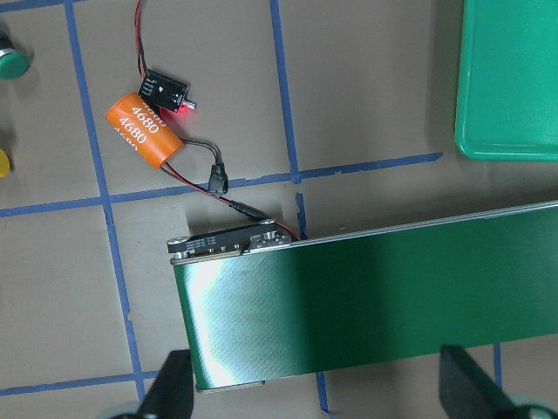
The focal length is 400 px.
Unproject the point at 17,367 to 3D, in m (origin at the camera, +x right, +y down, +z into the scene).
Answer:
(-0.351, 0.208, 0.533)

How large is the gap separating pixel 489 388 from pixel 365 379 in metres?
0.47

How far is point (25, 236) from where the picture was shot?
1.668 ft

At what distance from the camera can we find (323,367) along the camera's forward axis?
463 mm

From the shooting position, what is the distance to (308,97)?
0.49 meters

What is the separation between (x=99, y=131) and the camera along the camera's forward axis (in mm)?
493

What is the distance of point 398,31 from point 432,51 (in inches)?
1.90

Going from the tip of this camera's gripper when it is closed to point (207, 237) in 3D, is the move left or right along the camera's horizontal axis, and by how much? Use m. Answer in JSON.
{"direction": "left", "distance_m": 0.094}

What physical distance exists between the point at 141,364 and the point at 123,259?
144 mm

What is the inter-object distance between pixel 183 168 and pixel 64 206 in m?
0.16

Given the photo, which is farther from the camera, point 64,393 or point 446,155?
point 64,393

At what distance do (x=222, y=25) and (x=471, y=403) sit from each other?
18.42 inches

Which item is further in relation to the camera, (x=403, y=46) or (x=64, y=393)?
(x=64, y=393)

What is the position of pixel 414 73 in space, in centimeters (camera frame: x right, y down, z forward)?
(16.1, -16.6, 49.0)

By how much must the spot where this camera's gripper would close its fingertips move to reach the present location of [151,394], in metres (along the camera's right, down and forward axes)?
(-0.050, -0.005, -0.045)

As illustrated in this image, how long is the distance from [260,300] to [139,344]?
0.644 feet

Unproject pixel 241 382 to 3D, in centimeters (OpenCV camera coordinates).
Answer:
(-4.6, 19.6, 46.3)

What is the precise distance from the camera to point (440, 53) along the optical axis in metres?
0.49

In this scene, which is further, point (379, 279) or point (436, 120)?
point (436, 120)

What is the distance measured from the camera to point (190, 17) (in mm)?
475

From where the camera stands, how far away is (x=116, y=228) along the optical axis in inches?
20.07

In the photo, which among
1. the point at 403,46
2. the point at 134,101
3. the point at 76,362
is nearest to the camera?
the point at 134,101

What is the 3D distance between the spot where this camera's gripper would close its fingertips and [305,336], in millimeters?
310

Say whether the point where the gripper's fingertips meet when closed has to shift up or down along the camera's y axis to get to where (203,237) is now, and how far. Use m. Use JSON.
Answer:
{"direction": "up", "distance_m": 0.028}

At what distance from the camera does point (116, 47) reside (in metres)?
0.48

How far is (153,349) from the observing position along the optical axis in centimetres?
53.3

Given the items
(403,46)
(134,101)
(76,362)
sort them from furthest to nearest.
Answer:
(76,362), (403,46), (134,101)
